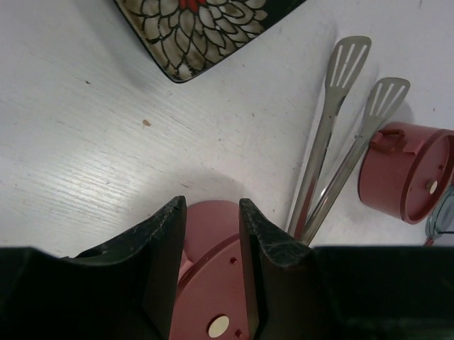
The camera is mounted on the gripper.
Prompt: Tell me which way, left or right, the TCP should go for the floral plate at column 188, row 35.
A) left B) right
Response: A

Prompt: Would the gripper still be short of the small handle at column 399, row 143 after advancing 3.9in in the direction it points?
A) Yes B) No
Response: A

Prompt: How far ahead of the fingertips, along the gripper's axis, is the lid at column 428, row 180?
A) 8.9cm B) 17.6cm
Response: B

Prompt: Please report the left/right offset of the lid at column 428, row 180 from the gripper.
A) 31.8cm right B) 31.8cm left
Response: A

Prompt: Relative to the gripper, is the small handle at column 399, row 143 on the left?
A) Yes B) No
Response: B

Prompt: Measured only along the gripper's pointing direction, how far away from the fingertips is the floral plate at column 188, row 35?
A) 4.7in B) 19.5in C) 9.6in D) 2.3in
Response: A

